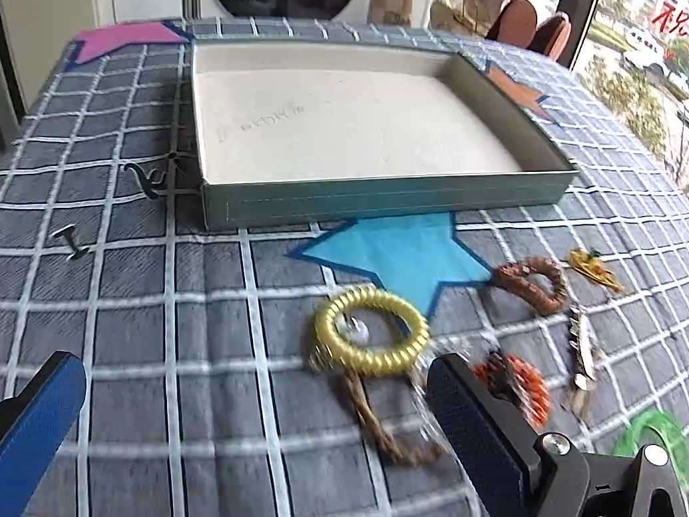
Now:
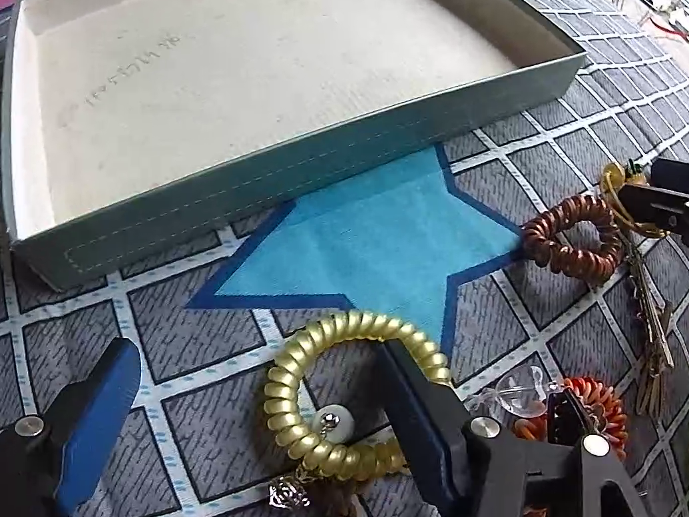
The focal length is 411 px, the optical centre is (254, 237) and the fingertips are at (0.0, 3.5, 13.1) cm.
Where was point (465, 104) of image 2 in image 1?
[474, 188]
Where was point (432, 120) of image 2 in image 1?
[449, 192]
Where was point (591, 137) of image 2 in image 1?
[570, 233]
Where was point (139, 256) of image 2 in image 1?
[260, 224]
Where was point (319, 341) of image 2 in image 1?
[358, 297]
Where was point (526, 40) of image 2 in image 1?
[538, 159]
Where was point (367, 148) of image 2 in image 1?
[406, 198]
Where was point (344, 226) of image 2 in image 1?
[383, 239]
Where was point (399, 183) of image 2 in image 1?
[421, 226]
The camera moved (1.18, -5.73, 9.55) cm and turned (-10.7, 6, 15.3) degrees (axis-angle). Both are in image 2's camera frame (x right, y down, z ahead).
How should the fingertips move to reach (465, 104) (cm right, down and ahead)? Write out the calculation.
Same point in image 1: (474, 188)
Lens distortion: noticeable, but triangulation still works here
With the camera's turn undone = (474, 188) rotated by (10.7, -6, -15.3) degrees = (401, 60)
Disparity in x = 401 - 465 = -64 px
Pixels from centre = 401 - 254 = 147 px
Depth = (focal length × move right - pixels from centre × move ahead) / disparity = (411 × 1.18 - 147 × 9.55) / (-64) = (484.98 - 1403.85) / (-64) = -918.87 / (-64) = 14.4 cm
Right of the camera ≈ 8.6 cm
Down from the camera ≈ -5.3 cm
From the fingertips = (right, down, depth) - fingertips = (8.6, -5.3, 14.4) - (0.0, 3.5, 13.1) = (8.6, -8.8, 1.3) cm
Would the fingertips close on that exact spot? no
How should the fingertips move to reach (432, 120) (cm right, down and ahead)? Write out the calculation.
Same point in image 1: (449, 192)
Lens distortion: too large to triangulate
Estimated depth ≈ 14.7 cm
Right of the camera ≈ 7.0 cm
Down from the camera ≈ -4.6 cm
From the fingertips = (right, down, depth) - fingertips = (7.0, -4.6, 14.7) - (0.0, 3.5, 13.1) = (7.0, -8.1, 1.6) cm
Would the fingertips close on that exact spot? no
